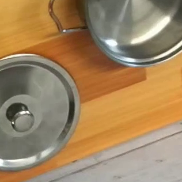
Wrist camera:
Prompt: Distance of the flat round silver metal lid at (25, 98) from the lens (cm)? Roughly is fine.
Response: 32

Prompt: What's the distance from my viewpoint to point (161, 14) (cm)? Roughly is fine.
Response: 32

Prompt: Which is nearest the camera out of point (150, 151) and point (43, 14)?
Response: point (43, 14)

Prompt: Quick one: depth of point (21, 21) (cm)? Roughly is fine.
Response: 30

